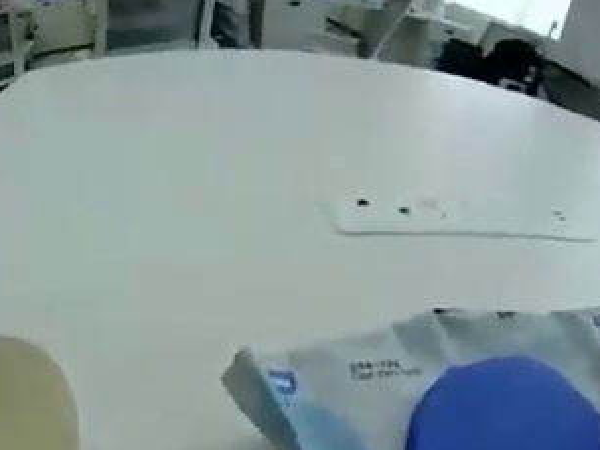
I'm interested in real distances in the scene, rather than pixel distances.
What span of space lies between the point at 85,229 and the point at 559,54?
325.9cm

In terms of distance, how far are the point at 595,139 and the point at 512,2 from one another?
2.999 meters

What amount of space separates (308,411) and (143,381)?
94 mm

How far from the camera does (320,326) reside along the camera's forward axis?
0.221 m

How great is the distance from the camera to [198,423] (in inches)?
6.53

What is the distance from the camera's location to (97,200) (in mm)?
301

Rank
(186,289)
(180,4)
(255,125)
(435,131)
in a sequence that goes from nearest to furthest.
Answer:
(186,289)
(255,125)
(435,131)
(180,4)

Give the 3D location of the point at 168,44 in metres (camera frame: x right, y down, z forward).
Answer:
(-0.499, -0.731, 1.484)

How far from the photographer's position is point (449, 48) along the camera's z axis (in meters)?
2.379

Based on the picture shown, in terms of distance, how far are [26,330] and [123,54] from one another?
1.489 meters

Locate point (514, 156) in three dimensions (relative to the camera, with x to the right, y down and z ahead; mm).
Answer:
(281, -104, 507)

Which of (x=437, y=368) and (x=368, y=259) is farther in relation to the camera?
(x=368, y=259)

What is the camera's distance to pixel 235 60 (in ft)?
2.268

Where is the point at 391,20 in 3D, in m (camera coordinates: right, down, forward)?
(0.394, -0.945, 1.710)

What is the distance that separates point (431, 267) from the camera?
0.279m

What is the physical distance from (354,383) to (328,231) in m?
0.161

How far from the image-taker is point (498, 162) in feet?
1.551

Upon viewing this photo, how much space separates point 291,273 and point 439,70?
8.532ft

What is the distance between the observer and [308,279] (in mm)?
252

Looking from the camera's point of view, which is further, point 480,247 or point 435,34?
point 435,34

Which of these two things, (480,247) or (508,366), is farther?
(480,247)

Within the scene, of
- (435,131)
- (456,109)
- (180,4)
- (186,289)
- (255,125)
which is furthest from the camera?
(180,4)

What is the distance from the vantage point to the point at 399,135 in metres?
0.475
